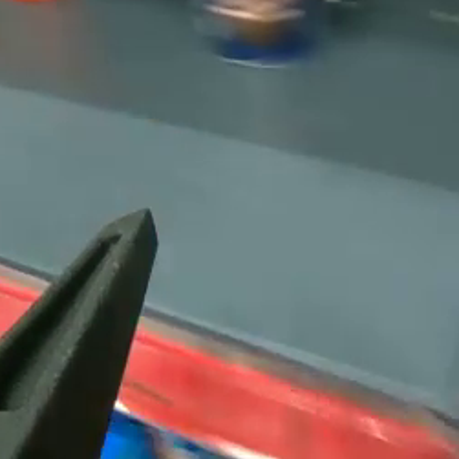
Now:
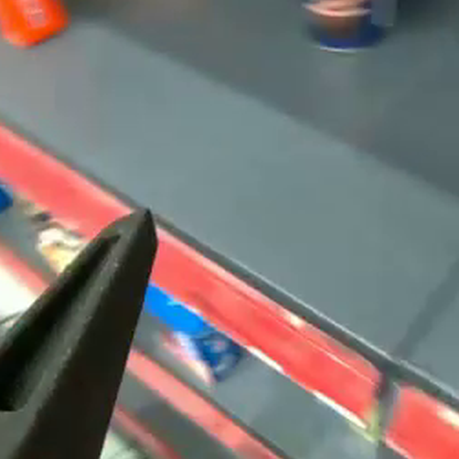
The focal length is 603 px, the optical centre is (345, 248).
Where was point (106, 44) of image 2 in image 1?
out of view
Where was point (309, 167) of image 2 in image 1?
[272, 182]
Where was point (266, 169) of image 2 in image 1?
[213, 193]
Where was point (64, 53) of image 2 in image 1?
out of view
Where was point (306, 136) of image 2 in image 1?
[255, 149]
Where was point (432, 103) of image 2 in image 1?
[397, 97]
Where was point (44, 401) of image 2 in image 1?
on the gripper
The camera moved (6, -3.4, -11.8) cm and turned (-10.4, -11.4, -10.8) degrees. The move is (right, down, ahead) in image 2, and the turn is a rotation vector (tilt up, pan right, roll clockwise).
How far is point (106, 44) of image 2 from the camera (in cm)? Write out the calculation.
Same point in image 1: out of view, so can't triangulate
Depth ≈ 50.2 cm
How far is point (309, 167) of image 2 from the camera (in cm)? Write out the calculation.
Same point in image 1: (272, 182)
Lens distortion: small
Corrected for the turn = (272, 182) rotated by (10.4, 11.4, 10.8) degrees = (416, 67)
Disparity in x = 416 - 309 = 107 px
Pixels from centre = 416 - 345 = 71 px
Depth = (focal length · move right - pixels from centre · move ahead) / disparity = (603 · 6 - 71 · (-11.8)) / 107 = (3618 - (-837.8)) / 107 = 4455.8 / 107 = 41.6 cm
